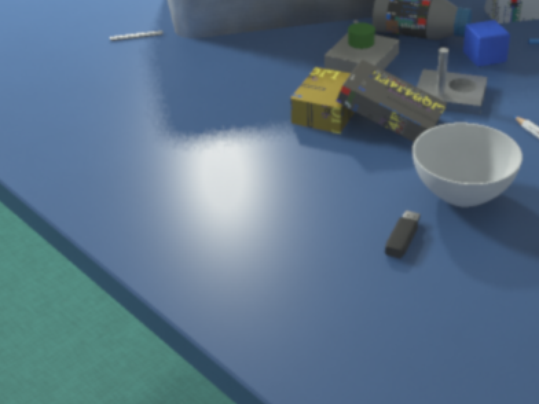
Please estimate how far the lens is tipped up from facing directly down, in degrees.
52
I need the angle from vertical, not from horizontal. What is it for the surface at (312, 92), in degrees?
90
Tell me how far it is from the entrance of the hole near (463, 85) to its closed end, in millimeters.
6
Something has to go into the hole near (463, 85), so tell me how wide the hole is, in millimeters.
27
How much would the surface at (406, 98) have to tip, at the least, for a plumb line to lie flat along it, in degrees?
71
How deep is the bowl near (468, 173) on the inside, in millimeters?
40
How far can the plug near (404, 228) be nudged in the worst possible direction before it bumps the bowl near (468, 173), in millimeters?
20
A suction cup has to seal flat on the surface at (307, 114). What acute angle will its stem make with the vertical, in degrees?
90
